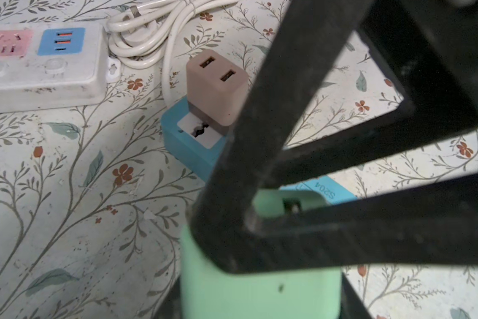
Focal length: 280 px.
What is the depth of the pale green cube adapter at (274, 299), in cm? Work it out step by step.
Physical size ~ 4.1 cm
Opposite edges: (182, 299), (339, 299)
Size in the image = 339 - 182 = 157 px
Depth = focal length * physical size / size in the image = 280 * 4.1 / 157 = 7.3 cm
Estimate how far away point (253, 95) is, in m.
0.052
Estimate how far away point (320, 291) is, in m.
0.071
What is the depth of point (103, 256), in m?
0.186
